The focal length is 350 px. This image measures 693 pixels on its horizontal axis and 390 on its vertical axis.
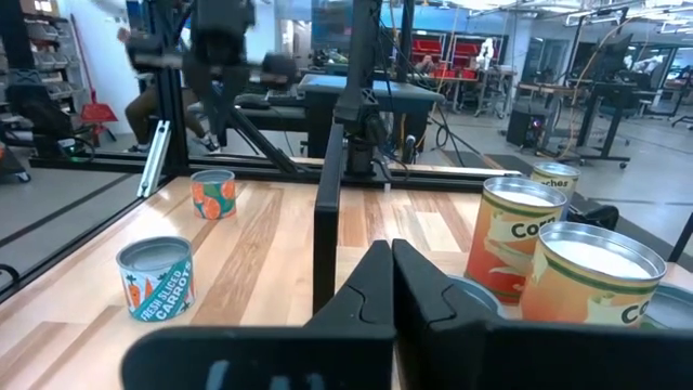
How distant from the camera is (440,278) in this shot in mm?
76

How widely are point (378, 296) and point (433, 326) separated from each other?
0.039 ft

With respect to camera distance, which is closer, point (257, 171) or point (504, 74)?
point (257, 171)

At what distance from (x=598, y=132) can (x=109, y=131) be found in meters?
5.605

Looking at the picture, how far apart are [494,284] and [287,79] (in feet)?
1.126

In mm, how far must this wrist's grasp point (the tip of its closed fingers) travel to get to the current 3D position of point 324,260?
71

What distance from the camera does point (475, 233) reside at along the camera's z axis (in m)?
0.352

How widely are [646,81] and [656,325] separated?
5.122m

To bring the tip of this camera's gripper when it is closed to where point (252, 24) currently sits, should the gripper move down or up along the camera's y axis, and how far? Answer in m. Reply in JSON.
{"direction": "up", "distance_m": 0.213}

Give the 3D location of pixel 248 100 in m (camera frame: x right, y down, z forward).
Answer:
(-0.336, -0.315, 1.144)

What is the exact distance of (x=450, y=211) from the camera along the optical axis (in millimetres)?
627

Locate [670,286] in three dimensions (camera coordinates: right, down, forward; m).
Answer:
(0.240, 0.068, 0.260)

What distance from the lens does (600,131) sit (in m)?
4.223

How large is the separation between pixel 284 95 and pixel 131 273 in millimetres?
977

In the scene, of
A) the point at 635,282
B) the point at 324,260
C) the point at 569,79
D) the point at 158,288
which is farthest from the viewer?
the point at 569,79

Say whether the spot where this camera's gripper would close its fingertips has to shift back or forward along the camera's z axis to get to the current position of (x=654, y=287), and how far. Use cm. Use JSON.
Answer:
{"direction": "forward", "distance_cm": 9.4}

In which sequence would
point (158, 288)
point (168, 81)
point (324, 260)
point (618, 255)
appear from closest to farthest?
1. point (324, 260)
2. point (618, 255)
3. point (158, 288)
4. point (168, 81)

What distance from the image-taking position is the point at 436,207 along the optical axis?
64.4cm

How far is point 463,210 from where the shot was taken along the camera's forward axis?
0.636m

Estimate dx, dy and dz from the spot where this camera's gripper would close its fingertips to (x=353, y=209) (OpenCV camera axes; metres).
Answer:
(-0.006, 0.004, 0.503)

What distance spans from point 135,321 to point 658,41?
5399mm

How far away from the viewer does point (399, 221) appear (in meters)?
0.578

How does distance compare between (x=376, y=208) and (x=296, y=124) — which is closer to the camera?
(x=376, y=208)

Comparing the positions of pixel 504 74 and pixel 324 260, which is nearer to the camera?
pixel 324 260

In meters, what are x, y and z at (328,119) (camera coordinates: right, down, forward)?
(-0.071, -0.242, 1.107)

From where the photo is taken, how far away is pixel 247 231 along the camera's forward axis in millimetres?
518

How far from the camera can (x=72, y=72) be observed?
3614 mm
